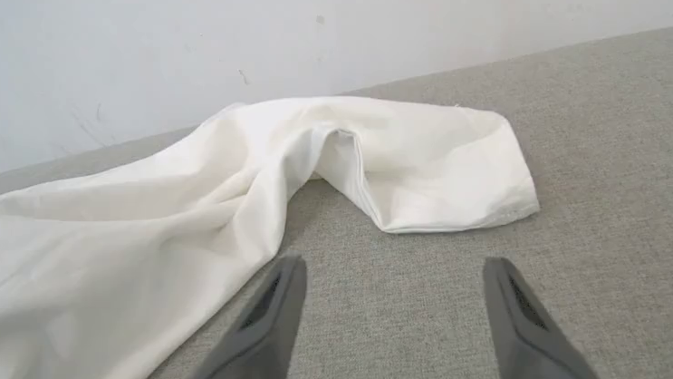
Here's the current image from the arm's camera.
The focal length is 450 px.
Operator: Depth to pixel x=567, y=304, please.
Robot: Around 0.181m.
Operator: Depth to pixel x=240, y=213, please.
Robot: Around 0.254m.
Operator: Depth to pixel x=414, y=85, please.
Robot: Around 0.418m.
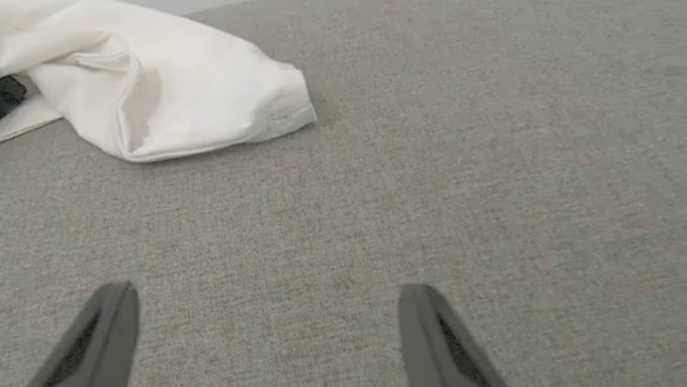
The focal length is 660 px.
Operator: Depth to pixel x=214, y=299, please.
Robot: Around 0.214m.
Operator: Depth to pixel x=169, y=36, please.
Robot: Around 0.318m.
Operator: Depth to pixel x=267, y=217, please.
Robot: Around 0.243m.
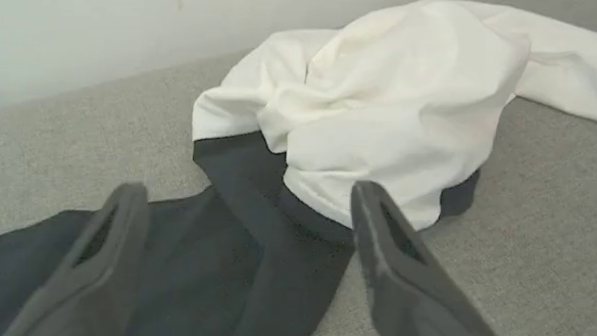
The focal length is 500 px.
Operator: Depth to pixel x=328, y=287, please.
Robot: Around 0.246m.
Operator: Depth to pixel x=30, y=332, please.
Robot: Around 0.066m.
Operator: Depth to pixel x=554, y=247, please.
Robot: Around 0.275m.
